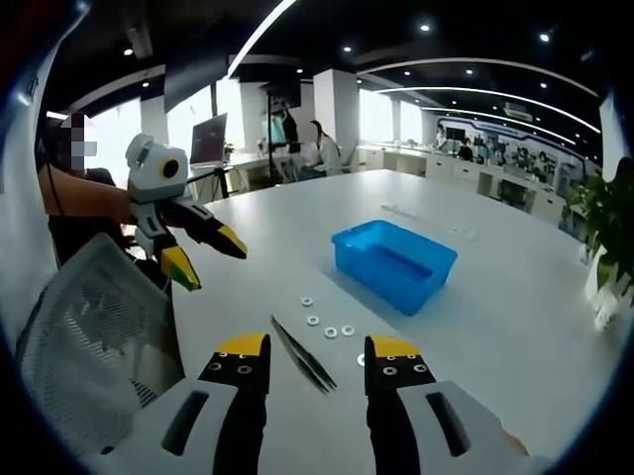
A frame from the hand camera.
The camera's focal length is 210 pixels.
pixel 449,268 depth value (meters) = 0.247
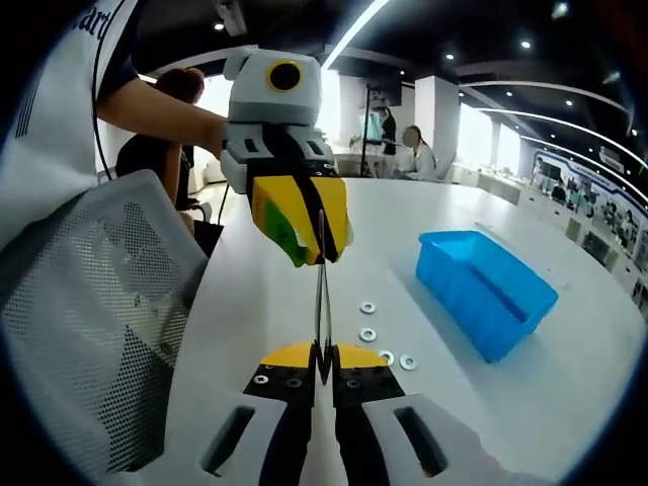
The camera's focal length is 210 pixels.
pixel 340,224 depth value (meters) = 0.104
